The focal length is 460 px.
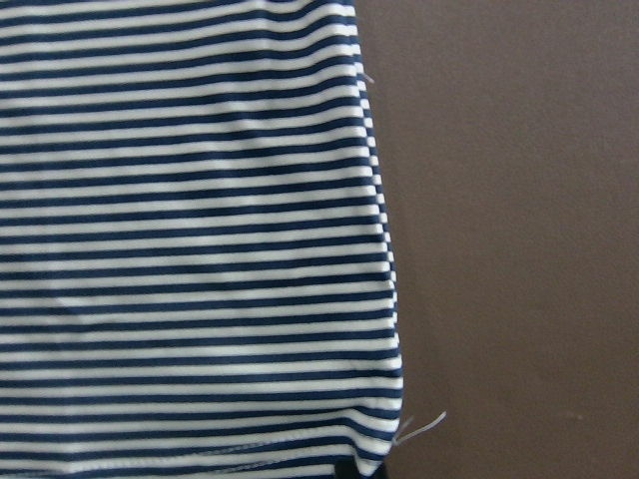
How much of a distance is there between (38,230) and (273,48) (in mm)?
107

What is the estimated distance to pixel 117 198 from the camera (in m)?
0.164

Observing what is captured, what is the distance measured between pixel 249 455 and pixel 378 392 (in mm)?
49

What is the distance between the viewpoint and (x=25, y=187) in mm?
167

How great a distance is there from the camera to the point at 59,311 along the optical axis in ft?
0.542

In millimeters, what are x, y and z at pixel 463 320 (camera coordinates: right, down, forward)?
(49, 28, 158)

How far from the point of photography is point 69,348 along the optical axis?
16.4 cm

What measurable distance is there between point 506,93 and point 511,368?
3.69 inches

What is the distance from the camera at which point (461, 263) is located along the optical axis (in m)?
0.158

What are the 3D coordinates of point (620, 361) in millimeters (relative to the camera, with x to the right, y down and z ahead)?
(102, 42, 157)

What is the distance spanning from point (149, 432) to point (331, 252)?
0.292 ft

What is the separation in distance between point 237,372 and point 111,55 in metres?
0.122

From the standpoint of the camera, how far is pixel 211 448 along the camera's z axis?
0.519 ft

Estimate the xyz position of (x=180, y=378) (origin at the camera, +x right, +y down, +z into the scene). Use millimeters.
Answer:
(-49, 49, 160)

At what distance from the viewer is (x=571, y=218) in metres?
0.157

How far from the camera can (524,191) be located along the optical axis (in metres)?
0.157

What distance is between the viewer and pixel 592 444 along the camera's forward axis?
157 mm

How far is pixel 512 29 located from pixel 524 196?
0.185ft
